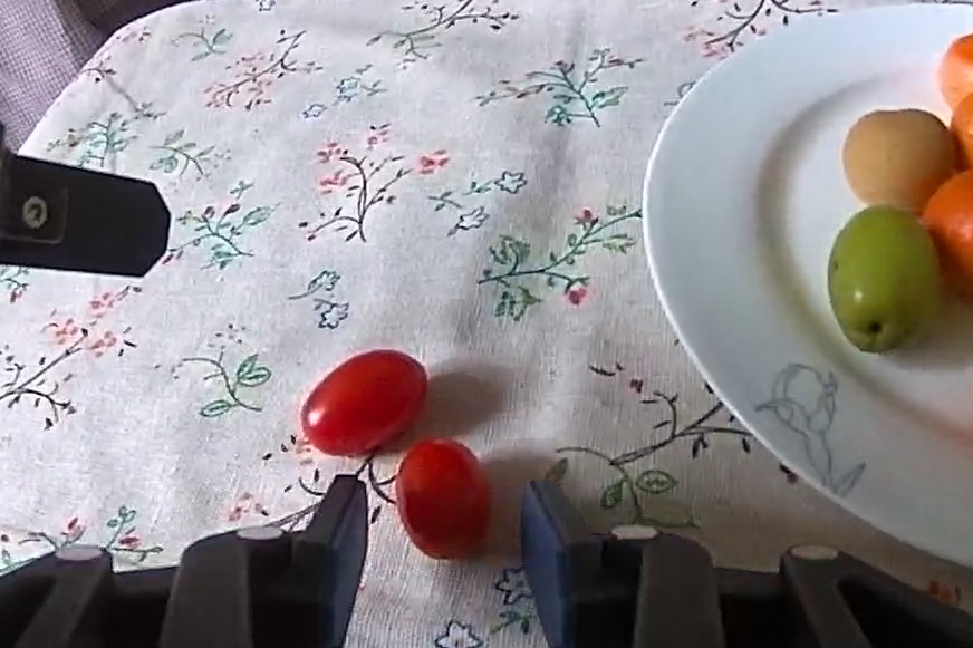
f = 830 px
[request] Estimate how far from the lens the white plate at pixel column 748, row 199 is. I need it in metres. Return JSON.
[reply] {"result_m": 0.20}
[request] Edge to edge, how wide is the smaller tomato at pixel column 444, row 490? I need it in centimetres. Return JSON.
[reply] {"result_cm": 2}
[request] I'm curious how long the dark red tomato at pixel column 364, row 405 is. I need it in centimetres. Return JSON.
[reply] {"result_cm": 3}
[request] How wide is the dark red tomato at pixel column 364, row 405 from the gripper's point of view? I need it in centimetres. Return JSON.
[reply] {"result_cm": 2}
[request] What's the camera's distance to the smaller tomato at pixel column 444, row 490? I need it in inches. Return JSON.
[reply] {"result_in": 6}
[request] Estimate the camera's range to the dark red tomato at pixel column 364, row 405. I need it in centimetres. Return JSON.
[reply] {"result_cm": 19}
